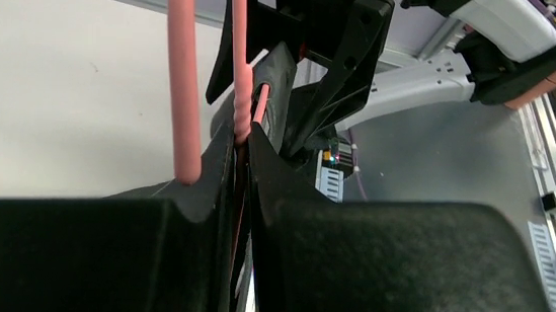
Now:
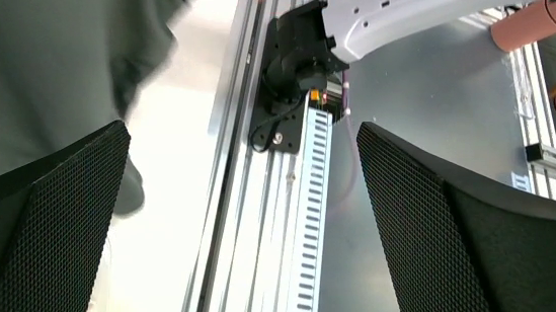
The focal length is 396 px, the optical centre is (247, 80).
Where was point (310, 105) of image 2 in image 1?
[323, 165]
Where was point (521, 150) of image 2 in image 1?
[537, 200]
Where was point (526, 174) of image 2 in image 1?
[544, 223]
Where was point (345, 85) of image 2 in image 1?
[353, 146]
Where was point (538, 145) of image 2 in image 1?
[552, 194]
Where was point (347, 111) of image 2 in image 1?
[356, 168]
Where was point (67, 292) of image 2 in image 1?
on the gripper
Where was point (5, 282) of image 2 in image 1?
on the gripper
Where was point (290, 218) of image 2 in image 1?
hidden
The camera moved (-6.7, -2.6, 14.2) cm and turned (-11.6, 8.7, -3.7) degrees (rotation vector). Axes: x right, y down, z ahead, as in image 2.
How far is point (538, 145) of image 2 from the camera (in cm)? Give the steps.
Same point in image 1: (552, 194)
Lens distortion: small
Corrected for the turn = (552, 194) rotated by (11.6, -8.7, 3.7) degrees = (452, 119)
Shift in x = 452 - 538 = -86 px
Pixels from centre = 452 - 247 = 205 px
Depth = (focal length × move right - pixels from centre × move ahead) / shift = (396 × (-6.7) - 205 × 14.2) / (-86) = (-2653.2 - 2911) / (-86) = -5564.2 / (-86) = 64.7 cm
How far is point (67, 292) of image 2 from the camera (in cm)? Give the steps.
Same point in image 1: it moves with the camera, so can't triangulate
Estimated depth ≈ 9.9 cm
